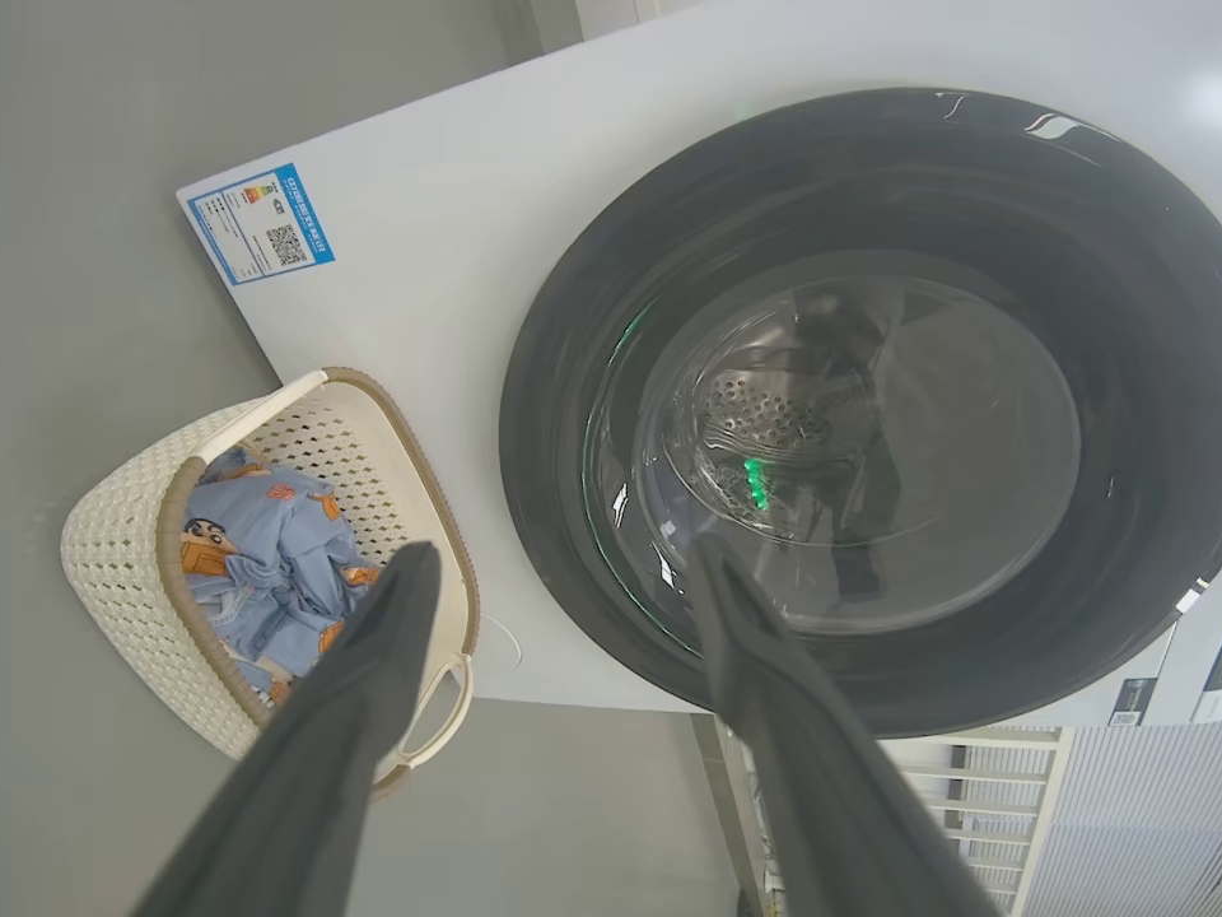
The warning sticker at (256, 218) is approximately 0.064 m in width.
